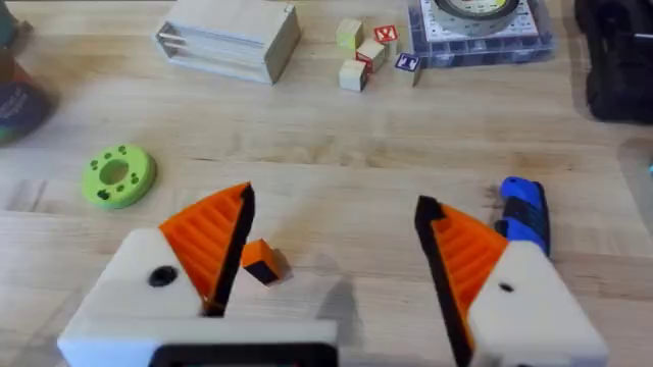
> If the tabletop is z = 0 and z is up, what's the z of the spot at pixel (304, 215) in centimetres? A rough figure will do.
0 cm
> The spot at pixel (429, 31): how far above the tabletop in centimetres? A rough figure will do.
4 cm
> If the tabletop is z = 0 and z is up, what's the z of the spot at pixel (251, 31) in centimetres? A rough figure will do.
5 cm
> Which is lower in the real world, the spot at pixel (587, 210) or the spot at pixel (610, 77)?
The spot at pixel (587, 210)
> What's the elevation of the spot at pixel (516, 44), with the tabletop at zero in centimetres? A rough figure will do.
3 cm
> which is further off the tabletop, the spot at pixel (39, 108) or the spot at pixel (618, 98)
The spot at pixel (618, 98)
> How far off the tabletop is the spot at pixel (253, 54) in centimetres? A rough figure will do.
3 cm
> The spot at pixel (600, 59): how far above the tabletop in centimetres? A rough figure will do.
4 cm
